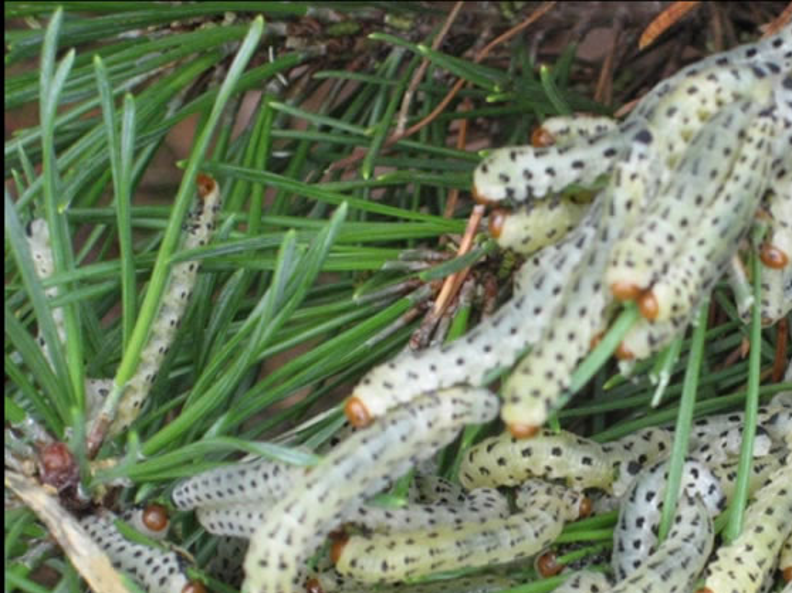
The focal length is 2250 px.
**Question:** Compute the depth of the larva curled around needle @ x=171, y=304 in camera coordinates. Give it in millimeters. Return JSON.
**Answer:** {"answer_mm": 184}

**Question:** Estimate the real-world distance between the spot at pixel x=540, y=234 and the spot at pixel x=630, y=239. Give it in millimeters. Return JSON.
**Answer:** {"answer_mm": 15}

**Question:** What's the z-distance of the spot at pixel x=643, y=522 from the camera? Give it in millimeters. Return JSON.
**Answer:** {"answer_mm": 177}

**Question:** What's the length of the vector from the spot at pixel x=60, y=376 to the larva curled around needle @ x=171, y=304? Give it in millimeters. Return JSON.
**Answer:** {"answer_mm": 14}

